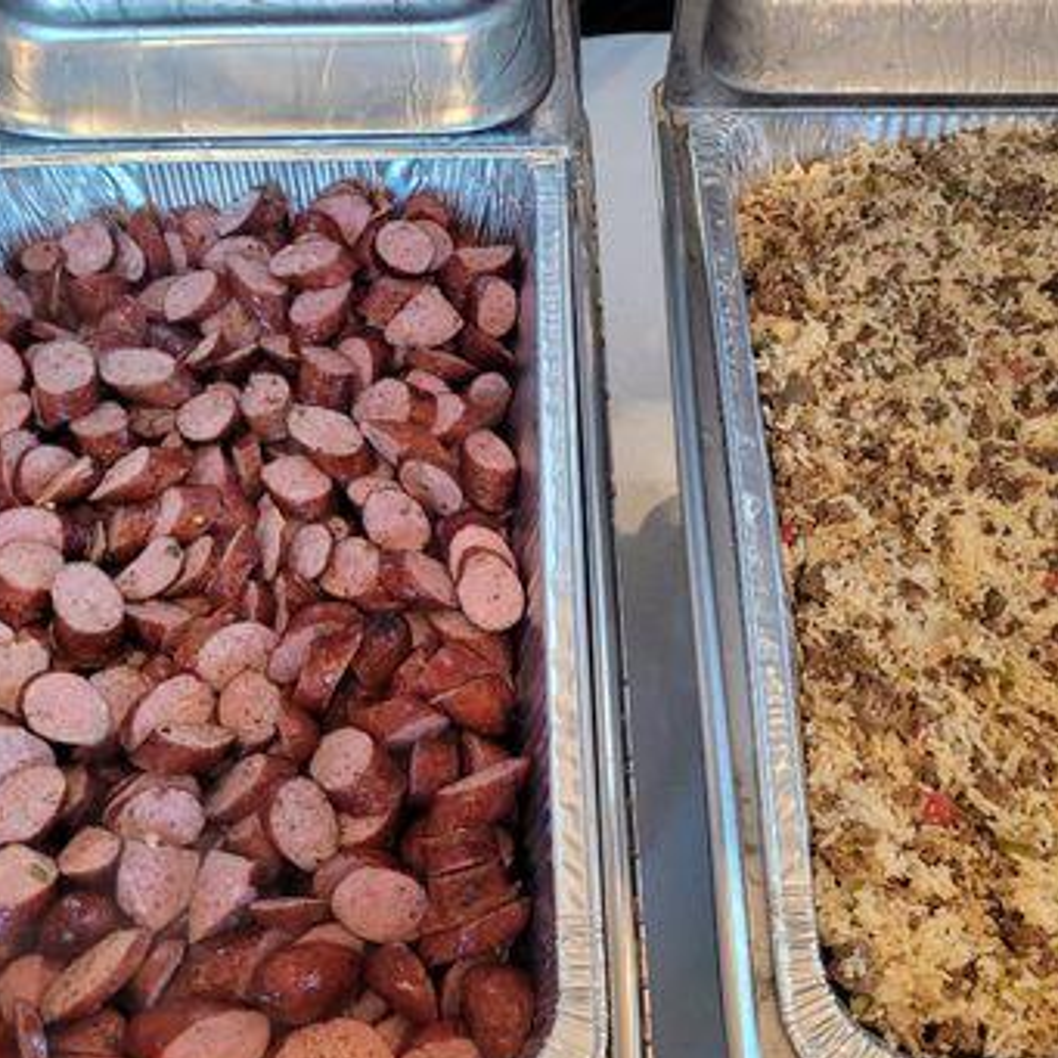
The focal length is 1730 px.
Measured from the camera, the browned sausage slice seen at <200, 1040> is 0.643 metres away.
